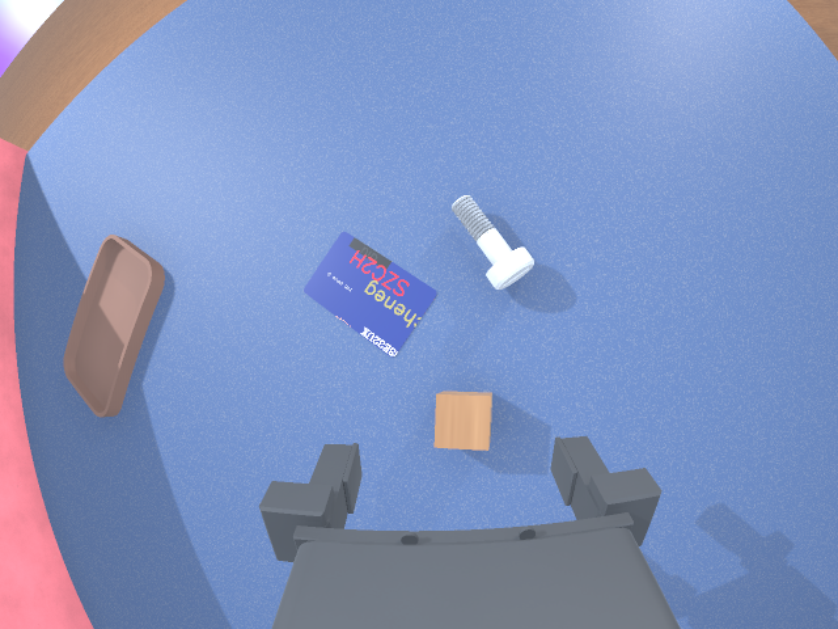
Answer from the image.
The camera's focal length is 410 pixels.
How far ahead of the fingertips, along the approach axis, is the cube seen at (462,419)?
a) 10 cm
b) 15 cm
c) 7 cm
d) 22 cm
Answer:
c)
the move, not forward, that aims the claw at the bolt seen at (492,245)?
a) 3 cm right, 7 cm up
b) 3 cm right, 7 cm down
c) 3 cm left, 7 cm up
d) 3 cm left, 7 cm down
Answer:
a)
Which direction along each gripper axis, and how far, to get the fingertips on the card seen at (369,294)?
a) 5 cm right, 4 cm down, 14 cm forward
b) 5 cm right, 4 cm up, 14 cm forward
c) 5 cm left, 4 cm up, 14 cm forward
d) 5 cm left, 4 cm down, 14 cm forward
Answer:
c)
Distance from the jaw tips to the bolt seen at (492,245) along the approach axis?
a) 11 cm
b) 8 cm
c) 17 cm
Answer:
a)
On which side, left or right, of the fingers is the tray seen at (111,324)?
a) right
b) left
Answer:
b)
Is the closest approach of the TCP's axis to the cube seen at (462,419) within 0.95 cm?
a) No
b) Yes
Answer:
a)
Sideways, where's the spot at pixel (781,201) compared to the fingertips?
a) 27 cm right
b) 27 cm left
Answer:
a)
